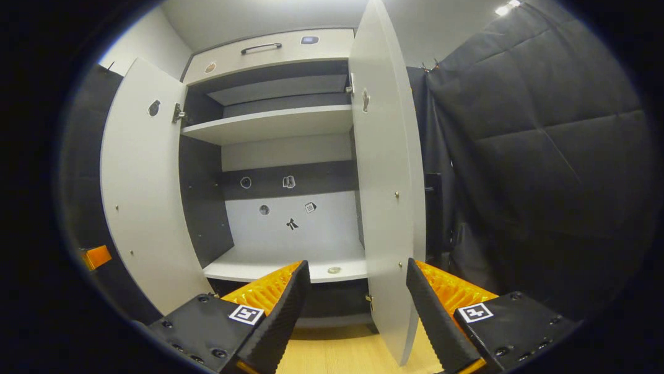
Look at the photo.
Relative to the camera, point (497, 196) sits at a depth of 59 centimeters.
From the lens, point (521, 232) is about 46 centimeters away.
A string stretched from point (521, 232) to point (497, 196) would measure 20 centimeters.
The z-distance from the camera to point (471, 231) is 80 centimeters.
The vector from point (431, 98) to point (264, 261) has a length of 123 centimeters.
